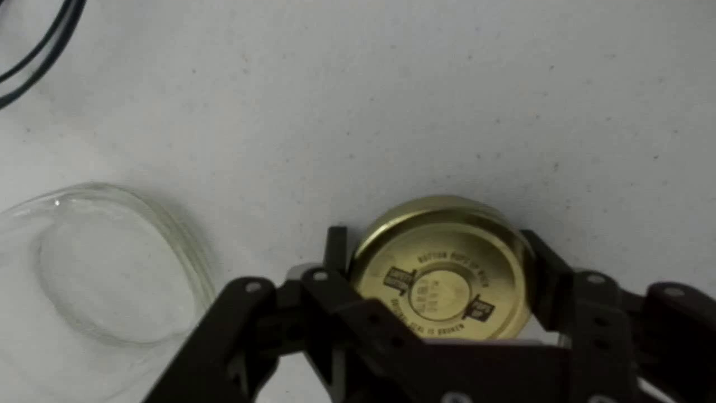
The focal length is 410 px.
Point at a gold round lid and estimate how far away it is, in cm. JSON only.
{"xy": [441, 279], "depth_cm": 13.6}
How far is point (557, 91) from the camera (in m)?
0.150
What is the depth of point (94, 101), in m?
0.157
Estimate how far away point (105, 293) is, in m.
0.181
